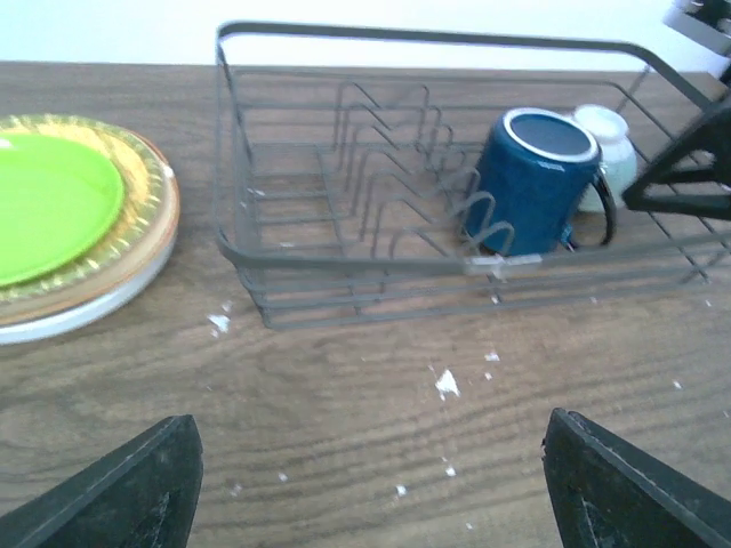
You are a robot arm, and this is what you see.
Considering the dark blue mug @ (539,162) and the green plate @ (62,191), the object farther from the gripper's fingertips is the green plate.
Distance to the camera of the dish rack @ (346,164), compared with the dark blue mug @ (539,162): farther.
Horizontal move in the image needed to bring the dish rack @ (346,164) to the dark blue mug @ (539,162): right.
